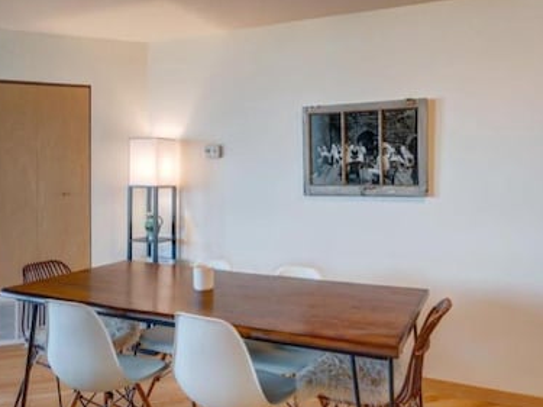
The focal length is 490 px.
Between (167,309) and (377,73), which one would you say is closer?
(167,309)

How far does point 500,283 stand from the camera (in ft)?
9.85

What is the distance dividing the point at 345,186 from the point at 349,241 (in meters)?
0.38

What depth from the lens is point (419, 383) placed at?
2070 millimetres

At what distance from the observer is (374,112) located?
3253 millimetres

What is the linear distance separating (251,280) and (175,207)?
1.53 m

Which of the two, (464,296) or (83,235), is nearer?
(464,296)

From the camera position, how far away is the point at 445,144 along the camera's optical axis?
3.09m

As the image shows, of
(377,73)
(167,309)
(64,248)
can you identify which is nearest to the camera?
(167,309)

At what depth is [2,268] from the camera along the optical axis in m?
3.78

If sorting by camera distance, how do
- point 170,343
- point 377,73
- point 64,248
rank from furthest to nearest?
point 64,248 > point 377,73 > point 170,343

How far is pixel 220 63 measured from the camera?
12.4 ft

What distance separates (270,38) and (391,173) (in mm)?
1337

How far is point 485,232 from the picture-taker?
3019mm

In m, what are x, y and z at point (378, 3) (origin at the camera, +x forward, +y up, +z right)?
(3.10, 1.27, 0.68)

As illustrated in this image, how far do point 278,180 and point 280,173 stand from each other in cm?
5

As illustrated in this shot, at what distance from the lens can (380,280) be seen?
3315mm

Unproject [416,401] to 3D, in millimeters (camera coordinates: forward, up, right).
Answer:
(2299, -899, 656)

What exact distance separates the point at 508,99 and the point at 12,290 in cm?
291

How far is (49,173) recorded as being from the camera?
3.88 m

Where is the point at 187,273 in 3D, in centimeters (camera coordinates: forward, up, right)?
(286, -40, -49)

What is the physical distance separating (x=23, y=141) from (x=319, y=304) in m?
2.85

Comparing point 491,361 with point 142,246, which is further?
point 142,246
